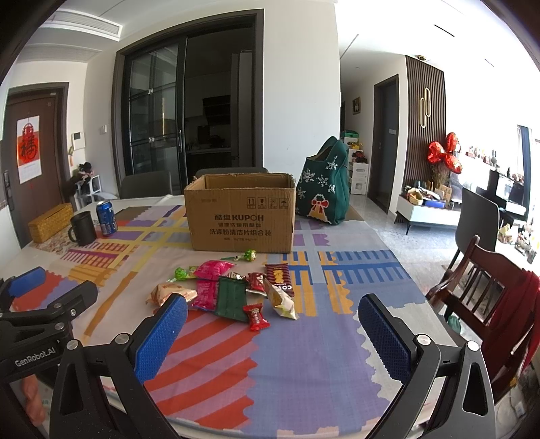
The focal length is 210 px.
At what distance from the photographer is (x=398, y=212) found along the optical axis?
2389mm

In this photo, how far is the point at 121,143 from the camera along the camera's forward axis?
159.1cm

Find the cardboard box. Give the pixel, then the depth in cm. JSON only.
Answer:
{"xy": [241, 216], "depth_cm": 42.3}

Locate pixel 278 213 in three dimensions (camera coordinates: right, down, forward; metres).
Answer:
(0.011, -0.038, 0.417)

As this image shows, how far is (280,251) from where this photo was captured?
0.463 meters

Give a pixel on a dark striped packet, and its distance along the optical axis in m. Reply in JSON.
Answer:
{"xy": [278, 275], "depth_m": 0.380}

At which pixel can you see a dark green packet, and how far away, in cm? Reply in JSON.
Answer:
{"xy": [231, 298], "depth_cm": 31.5}

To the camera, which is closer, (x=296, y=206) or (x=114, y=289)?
(x=114, y=289)

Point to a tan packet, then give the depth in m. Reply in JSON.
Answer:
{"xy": [281, 300], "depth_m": 0.266}

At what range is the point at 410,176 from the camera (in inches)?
86.96

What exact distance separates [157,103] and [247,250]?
6.350 feet

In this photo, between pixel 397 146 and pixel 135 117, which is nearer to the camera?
pixel 135 117

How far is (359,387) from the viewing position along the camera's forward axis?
184 mm

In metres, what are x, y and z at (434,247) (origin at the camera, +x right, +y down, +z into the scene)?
(1.877, 0.167, 1.884)

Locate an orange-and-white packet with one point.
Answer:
(168,292)

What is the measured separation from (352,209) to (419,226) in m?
2.311

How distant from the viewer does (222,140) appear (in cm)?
353.1

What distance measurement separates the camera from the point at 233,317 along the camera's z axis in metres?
0.285

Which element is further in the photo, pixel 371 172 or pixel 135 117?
pixel 371 172

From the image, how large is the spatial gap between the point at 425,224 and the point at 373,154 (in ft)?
5.673

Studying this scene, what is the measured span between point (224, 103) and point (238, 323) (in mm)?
3768

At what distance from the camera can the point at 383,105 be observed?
8.824ft

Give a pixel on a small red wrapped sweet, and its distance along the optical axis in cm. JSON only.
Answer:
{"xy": [256, 316], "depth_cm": 28.3}
